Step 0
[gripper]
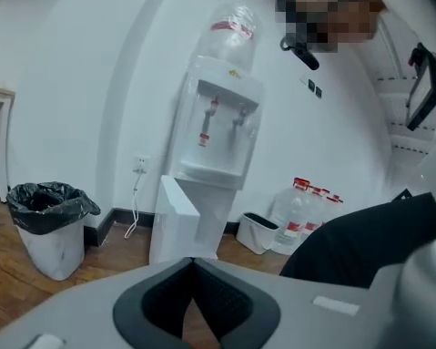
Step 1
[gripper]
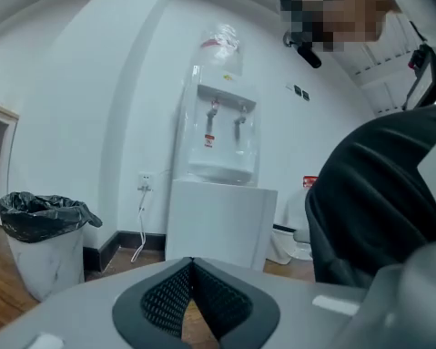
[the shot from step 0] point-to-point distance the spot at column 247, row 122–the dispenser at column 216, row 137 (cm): 14
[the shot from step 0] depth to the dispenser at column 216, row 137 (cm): 51
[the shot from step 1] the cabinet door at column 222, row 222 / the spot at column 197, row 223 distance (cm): 9
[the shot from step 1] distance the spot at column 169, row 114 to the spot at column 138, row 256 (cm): 79
